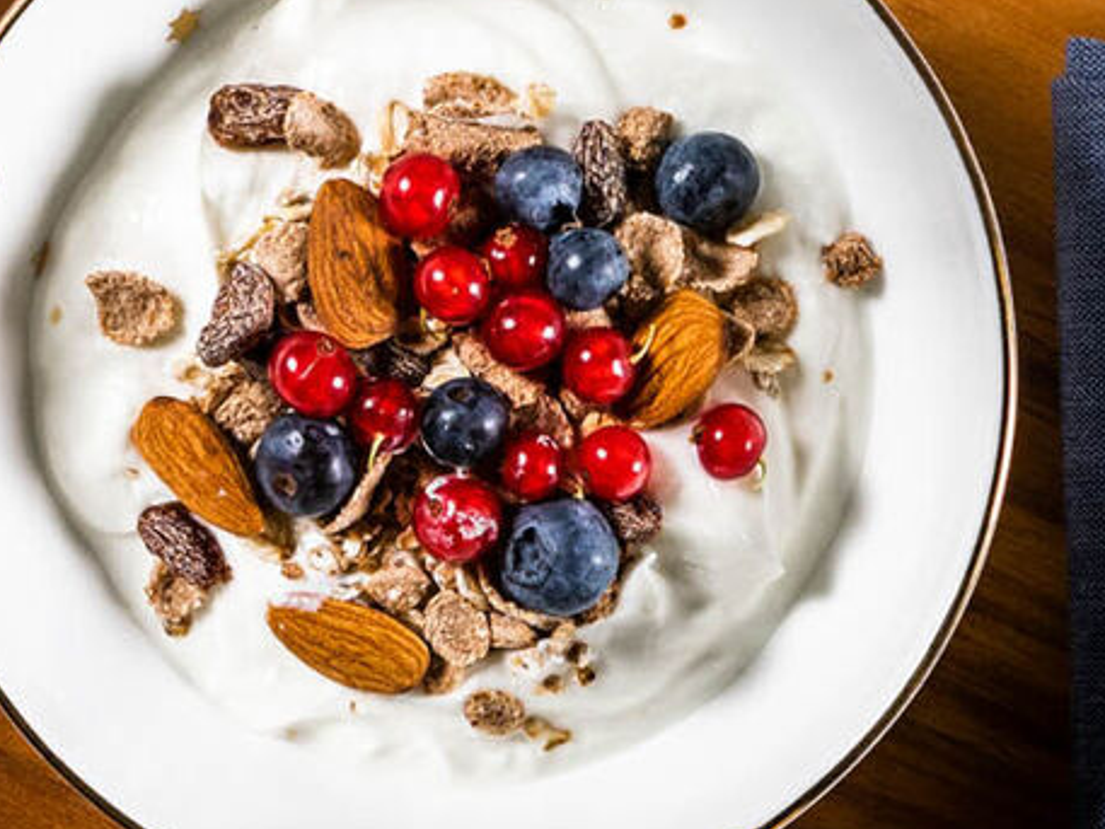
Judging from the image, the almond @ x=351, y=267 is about 2.4 centimetres long.
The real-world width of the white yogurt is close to 11.5 centimetres.
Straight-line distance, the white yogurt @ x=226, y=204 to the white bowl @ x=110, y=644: 6.2 centimetres.
